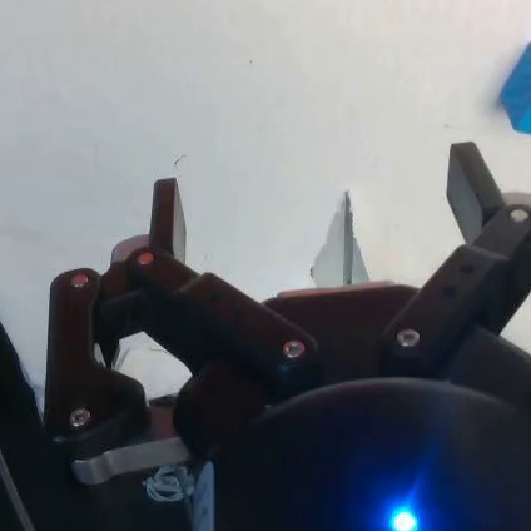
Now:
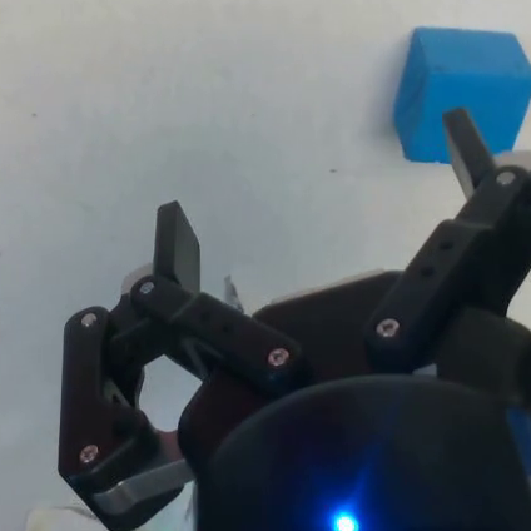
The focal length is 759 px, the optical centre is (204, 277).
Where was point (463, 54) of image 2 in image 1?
out of view
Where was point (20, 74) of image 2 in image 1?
[252, 36]
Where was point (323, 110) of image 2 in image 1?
[453, 85]
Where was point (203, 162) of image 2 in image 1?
[359, 109]
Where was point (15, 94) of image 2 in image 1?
[243, 49]
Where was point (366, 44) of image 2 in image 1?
[495, 46]
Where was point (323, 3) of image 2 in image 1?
[476, 16]
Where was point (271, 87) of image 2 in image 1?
[423, 65]
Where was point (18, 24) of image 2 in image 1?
[264, 2]
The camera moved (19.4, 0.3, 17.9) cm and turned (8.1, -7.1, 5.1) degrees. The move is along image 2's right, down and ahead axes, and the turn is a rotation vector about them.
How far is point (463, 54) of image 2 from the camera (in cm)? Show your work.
Match in image 1: out of view, so can't triangulate
Estimated depth ≈ 34.7 cm
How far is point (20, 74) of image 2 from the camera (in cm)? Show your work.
Match in image 1: (252, 36)
Lens distortion: small
Corrected for the turn = (252, 36) rotated by (-8.1, 7.1, -5.1) degrees = (328, 140)
Shift in x = 328 − 20 = 308 px
Pixels from centre = 328 − 204 = 124 px
Depth = (focal length × move right − pixels from centre × move ahead) ÷ shift = (759 × 19.4 − 124 × 17.9) ÷ 308 = (14724.6 − 2219.6) ÷ 308 = 12505 ÷ 308 = 40.6 cm
